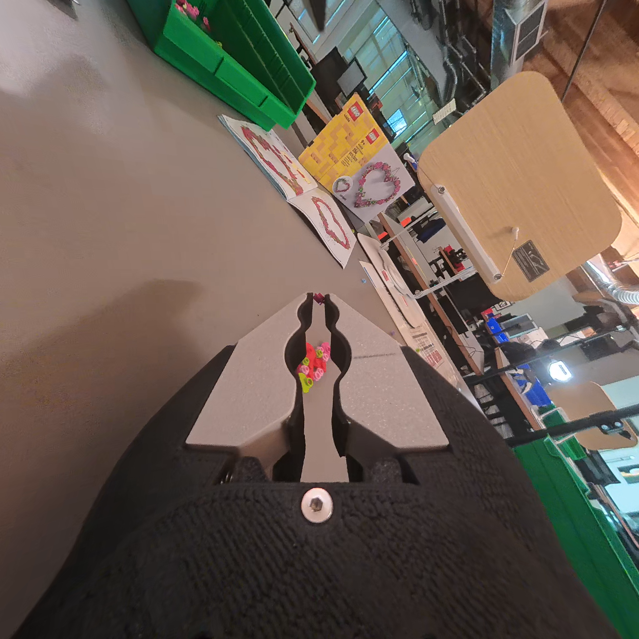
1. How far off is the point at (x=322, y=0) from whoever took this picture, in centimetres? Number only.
20
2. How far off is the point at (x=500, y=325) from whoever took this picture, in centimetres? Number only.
334
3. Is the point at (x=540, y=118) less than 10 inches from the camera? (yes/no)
no
